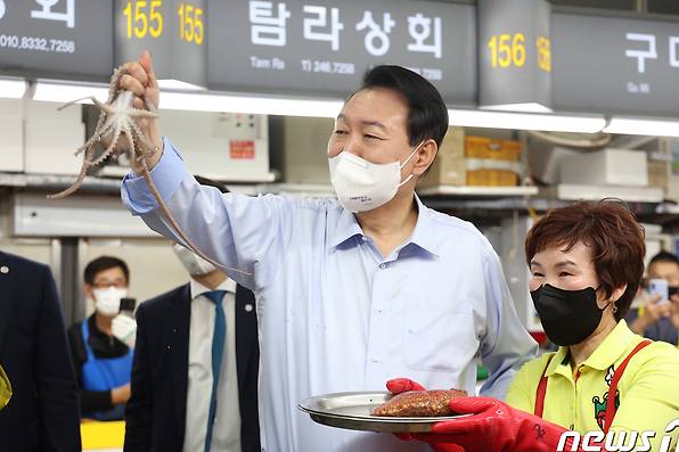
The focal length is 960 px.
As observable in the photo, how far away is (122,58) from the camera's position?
3133 mm

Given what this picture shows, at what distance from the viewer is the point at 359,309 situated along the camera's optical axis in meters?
2.14

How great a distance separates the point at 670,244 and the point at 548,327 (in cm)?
523

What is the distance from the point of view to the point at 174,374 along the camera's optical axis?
10.9 ft

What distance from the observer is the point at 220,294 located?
11.3 feet

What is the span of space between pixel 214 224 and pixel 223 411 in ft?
4.75

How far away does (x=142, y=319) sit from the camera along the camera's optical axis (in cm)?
345

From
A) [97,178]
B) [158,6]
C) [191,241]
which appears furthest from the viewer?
[97,178]

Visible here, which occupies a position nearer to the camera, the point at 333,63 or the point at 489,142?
the point at 333,63

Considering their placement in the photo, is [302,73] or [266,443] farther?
[302,73]

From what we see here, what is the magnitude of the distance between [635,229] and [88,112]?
4.33m

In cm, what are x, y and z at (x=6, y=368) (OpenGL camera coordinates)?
(-106, -45, -306)

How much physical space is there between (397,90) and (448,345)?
1.98ft

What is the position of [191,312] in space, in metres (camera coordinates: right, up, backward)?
(-0.53, -0.31, -3.44)

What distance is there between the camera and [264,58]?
3338 mm

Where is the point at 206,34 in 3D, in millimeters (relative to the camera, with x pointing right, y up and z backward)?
(-453, 654, -3264)

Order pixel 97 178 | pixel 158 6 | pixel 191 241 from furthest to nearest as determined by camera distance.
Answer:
pixel 97 178
pixel 158 6
pixel 191 241

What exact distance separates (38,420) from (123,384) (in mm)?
2281

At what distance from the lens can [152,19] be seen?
3150 mm

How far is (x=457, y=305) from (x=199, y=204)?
0.64m

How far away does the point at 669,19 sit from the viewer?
3.84 meters

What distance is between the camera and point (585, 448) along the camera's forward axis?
1813mm

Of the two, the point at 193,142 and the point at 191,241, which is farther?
the point at 193,142
